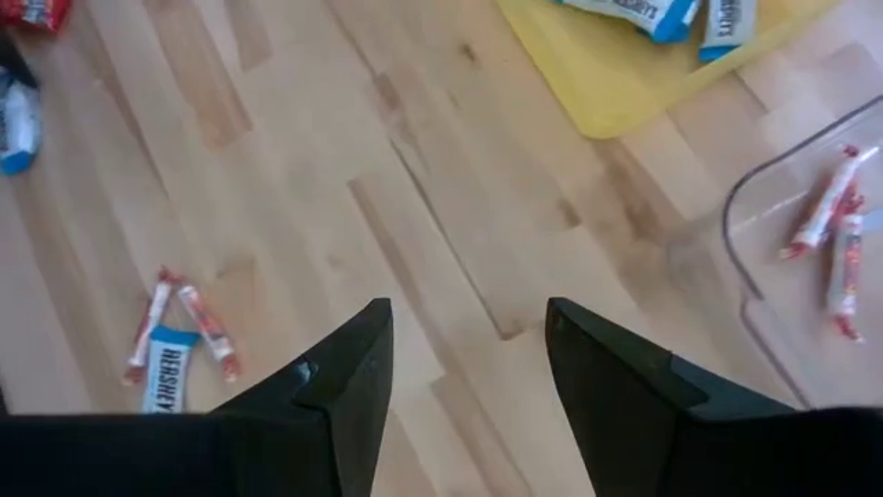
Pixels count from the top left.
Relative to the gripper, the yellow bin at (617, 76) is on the right.
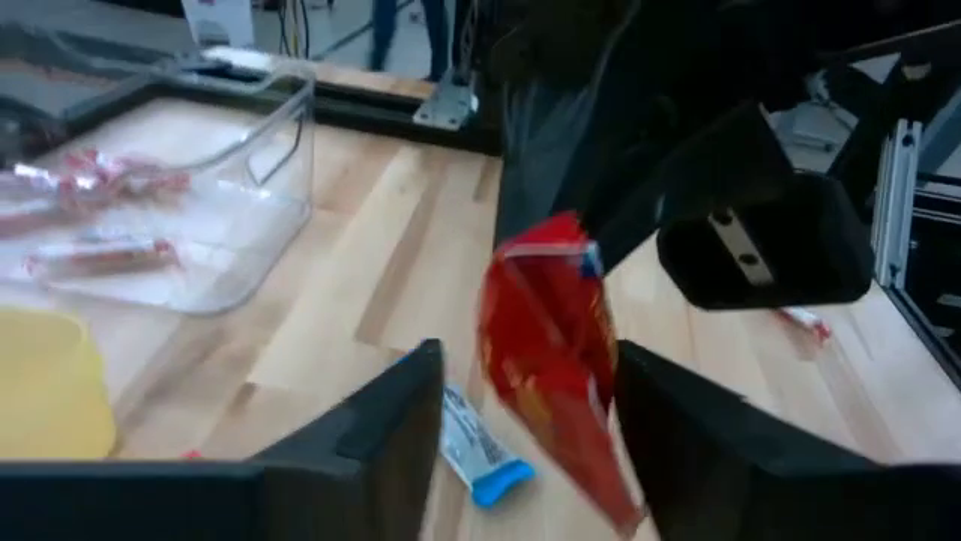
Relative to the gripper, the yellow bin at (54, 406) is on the left.
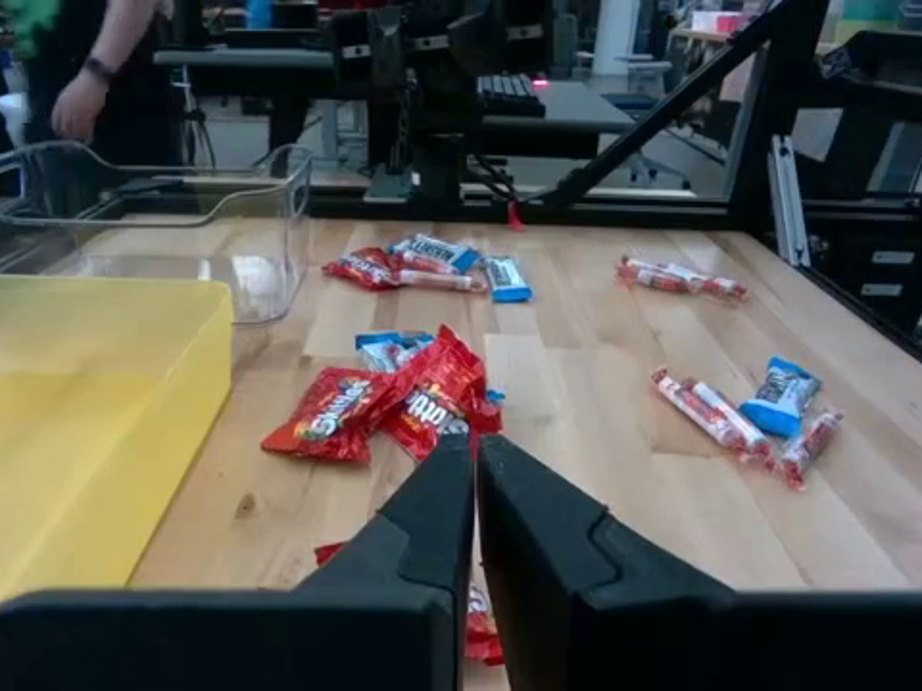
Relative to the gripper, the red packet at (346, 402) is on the left.
